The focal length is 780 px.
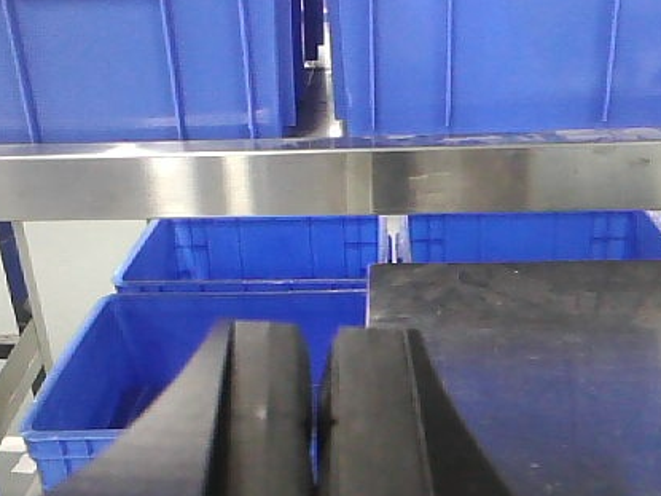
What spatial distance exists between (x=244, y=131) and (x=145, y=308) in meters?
0.557

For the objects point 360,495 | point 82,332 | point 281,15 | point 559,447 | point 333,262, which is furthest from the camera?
point 333,262

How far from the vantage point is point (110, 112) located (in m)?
0.684

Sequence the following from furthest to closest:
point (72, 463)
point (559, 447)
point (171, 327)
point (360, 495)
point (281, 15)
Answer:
point (171, 327) > point (72, 463) > point (281, 15) > point (559, 447) > point (360, 495)

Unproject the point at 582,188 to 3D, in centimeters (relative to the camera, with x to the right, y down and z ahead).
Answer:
(20.1, -4.8, 64.2)

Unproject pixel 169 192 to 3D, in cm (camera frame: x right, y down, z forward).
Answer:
(-13.8, -4.8, 66.7)

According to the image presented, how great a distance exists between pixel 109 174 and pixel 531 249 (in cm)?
95.6

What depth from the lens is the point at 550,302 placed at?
60.8 centimetres

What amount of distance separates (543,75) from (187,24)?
304mm

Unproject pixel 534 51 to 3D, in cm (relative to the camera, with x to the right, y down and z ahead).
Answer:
(17.0, -16.4, 66.3)

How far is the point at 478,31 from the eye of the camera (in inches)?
25.87

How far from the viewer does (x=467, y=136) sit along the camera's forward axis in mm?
678

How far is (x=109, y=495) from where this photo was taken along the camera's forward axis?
7.3cm

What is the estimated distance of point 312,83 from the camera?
842 mm

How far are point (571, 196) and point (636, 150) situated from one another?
60 millimetres

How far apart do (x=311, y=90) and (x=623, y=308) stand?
390mm

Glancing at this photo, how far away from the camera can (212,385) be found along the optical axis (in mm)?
97

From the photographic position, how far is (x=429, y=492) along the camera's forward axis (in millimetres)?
81

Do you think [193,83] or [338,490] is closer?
[338,490]

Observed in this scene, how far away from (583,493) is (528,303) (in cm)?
19.9

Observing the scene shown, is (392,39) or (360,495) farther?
(392,39)

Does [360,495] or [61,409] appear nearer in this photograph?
[360,495]

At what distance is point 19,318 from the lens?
4.852ft
